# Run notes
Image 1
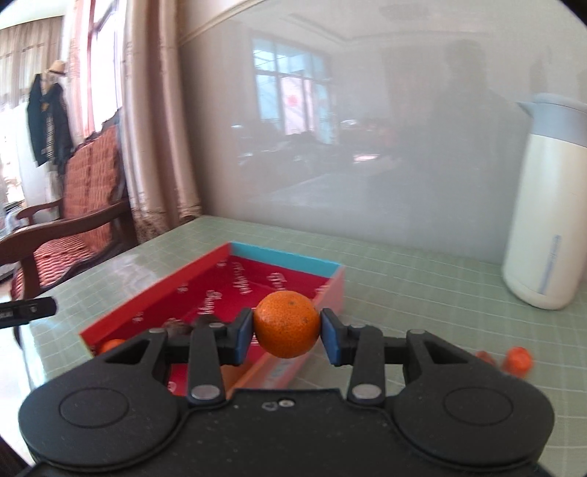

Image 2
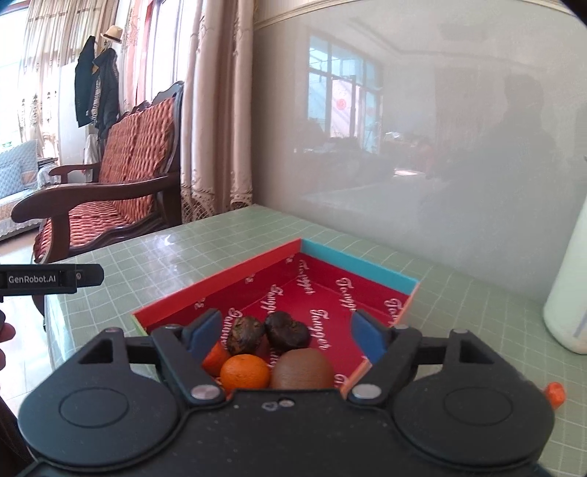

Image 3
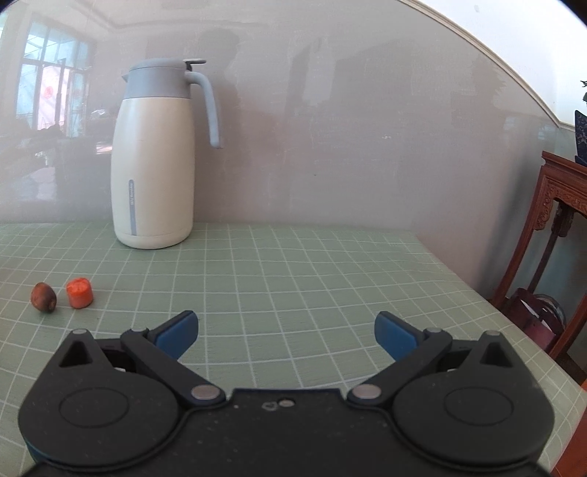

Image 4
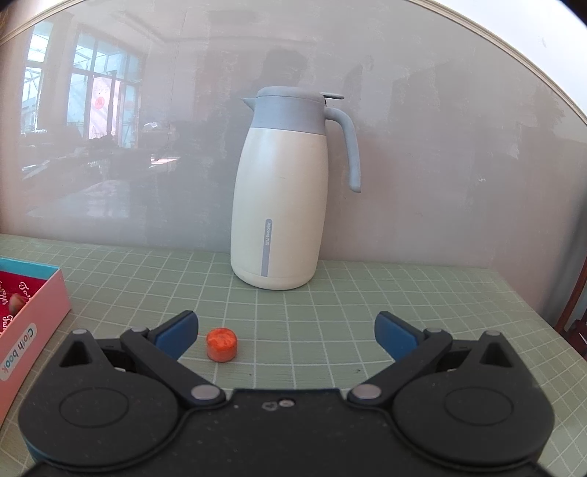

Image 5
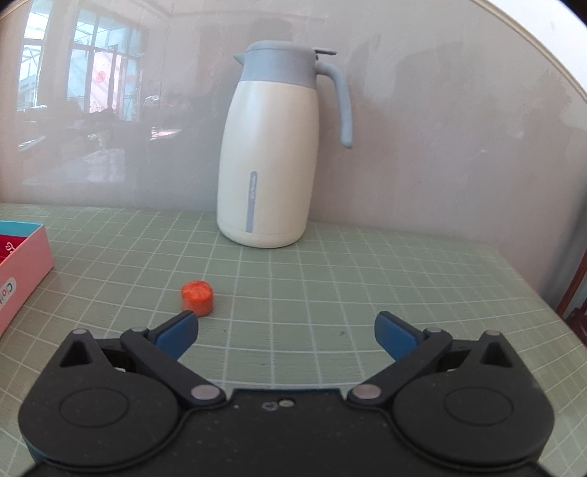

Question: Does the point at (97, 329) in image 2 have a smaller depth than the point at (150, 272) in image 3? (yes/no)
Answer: yes

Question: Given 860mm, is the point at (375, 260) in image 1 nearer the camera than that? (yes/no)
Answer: yes

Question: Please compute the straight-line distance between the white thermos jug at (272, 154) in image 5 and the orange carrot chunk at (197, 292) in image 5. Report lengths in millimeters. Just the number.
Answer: 176

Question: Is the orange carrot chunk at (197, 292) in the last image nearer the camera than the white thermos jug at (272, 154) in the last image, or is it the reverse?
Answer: orange carrot chunk

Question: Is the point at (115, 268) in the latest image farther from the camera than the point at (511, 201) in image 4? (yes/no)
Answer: no

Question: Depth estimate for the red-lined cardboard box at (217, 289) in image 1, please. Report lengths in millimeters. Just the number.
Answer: 361

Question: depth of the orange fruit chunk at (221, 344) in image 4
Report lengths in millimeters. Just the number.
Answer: 239

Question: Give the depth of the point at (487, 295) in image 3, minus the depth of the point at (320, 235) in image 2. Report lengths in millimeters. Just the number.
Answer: 317

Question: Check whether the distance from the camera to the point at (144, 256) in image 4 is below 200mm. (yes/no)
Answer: no

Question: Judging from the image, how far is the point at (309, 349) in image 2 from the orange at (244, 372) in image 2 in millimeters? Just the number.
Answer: 53

